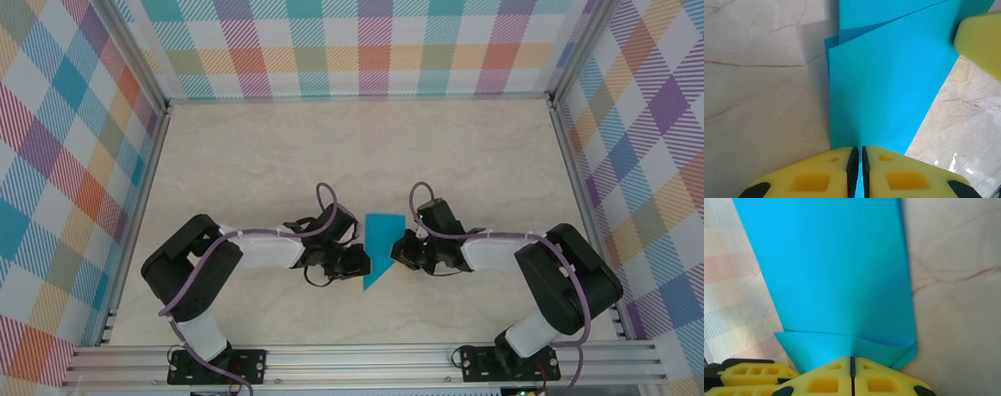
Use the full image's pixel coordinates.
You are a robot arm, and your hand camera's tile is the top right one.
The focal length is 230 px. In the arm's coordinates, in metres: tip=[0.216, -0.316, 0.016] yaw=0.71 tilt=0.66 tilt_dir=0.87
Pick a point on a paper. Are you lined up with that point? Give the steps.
Paper: pixel (906, 44)
Where the gripper would land if it went straight down: (854, 155)
Error right in the picture ≈ 0.022 m
Error up in the picture ≈ 0.043 m
Picture right, in the arm's axes = (cos(yaw), sin(yaw)) = (cos(0.71), sin(0.71)) = (0.758, 0.652)
Picture up, in the arm's axes = (-sin(yaw), cos(yaw)) = (-0.652, 0.758)
Move = error right × picture right + error up × picture up = 0.022 × (0.758, 0.652) + 0.043 × (-0.652, 0.758) = (-0.011, 0.047) m
Target = tip + move = (0.216, -0.316) + (-0.011, 0.047) = (0.205, -0.269) m
Length of the move = √((-0.011)² + 0.047²) = 0.048 m
Lined up (within 0.02 m)? 0.048 ≥ 0.02, so no
